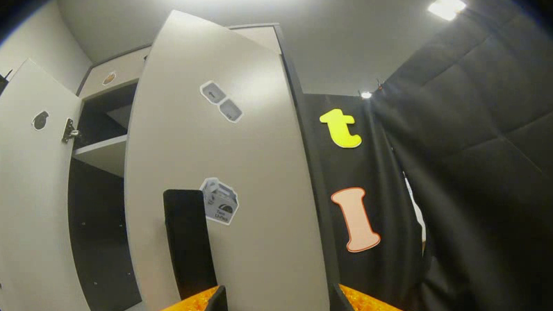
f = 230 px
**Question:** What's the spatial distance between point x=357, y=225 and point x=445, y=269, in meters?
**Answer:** 0.487 m

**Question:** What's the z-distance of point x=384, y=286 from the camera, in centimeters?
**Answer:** 73.4 cm

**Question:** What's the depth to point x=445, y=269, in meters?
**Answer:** 0.622 m

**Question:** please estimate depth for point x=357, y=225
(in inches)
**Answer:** 33.1 in

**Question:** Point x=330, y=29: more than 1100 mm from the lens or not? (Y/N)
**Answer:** Y

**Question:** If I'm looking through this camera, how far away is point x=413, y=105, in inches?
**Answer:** 34.5 in

